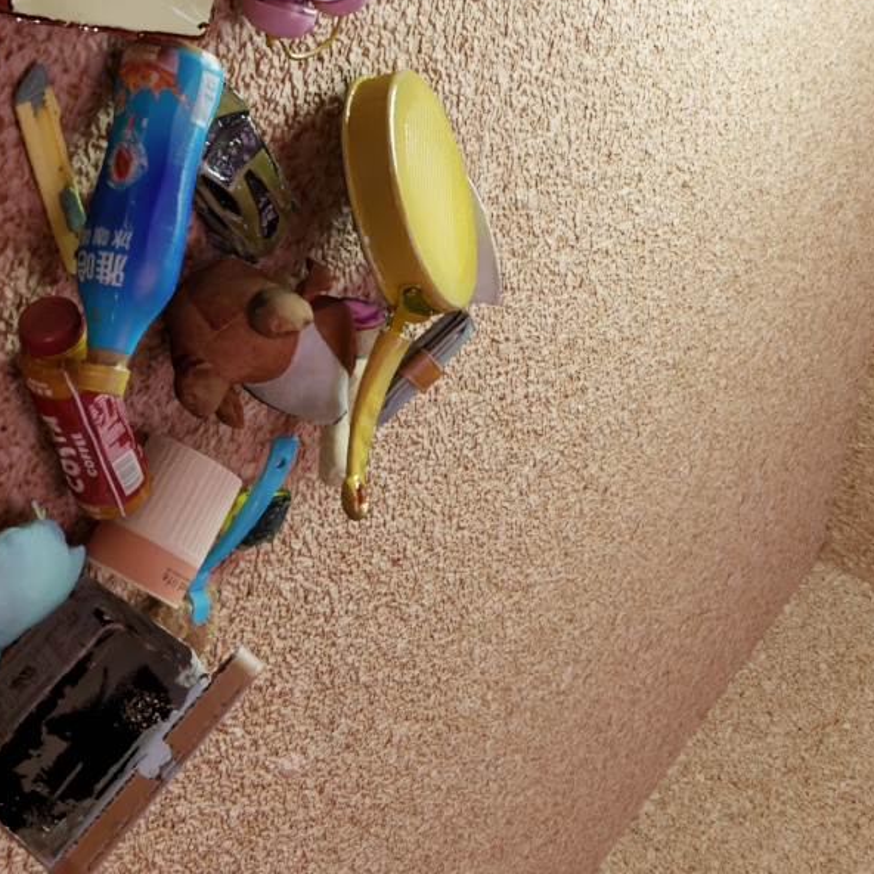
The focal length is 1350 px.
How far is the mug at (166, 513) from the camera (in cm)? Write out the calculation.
Endpoints: (200, 453), (129, 582)
Actual size ~ 11.1 cm
Size in the image = sqrt((200 - 129)**2 + (582 - 453)**2) = 147 px
Distance from the camera = focal length * actual size / size in the image = 1350 * 11.1 / 147 = 101.9 cm
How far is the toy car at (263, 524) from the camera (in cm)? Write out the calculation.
Endpoints: (243, 492), (243, 549)
Actual size ~ 4.8 cm
Size in the image = 549 - 492 = 57 px
Distance from the camera = focal length * actual size / size in the image = 1350 * 4.8 / 57 = 113.7 cm
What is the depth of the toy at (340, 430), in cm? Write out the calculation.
Endpoints: (363, 329), (325, 484)
Actual size ~ 13.5 cm
Size in the image = sqrt((363 - 325)**2 + (484 - 329)**2) = 160 px
Distance from the camera = focal length * actual size / size in the image = 1350 * 13.5 / 160 = 113.9 cm
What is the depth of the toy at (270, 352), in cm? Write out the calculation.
Endpoints: (163, 319), (379, 319)
Actual size ~ 16.2 cm
Size in the image = 379 - 163 = 216 px
Distance from the camera = focal length * actual size / size in the image = 1350 * 16.2 / 216 = 101.2 cm
